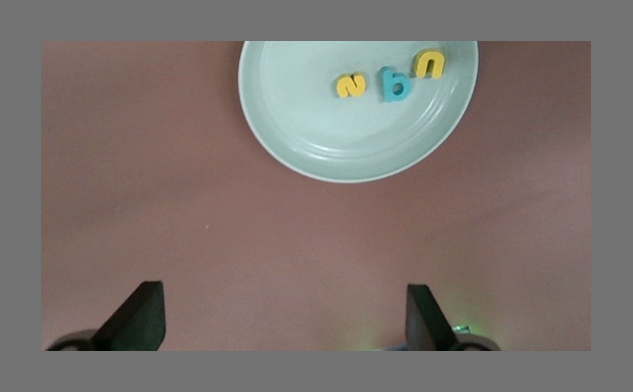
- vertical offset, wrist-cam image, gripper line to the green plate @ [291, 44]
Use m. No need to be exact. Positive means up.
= +0.12
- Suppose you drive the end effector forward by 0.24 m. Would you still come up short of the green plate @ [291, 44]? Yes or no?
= No
